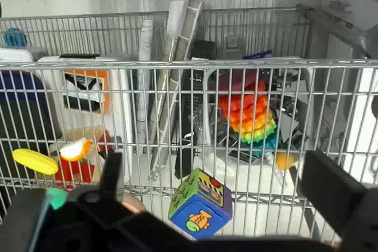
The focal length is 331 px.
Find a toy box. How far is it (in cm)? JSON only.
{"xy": [201, 208], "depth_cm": 51.1}
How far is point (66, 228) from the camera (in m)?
0.11
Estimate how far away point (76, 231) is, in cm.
11.2
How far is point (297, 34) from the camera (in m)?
1.09
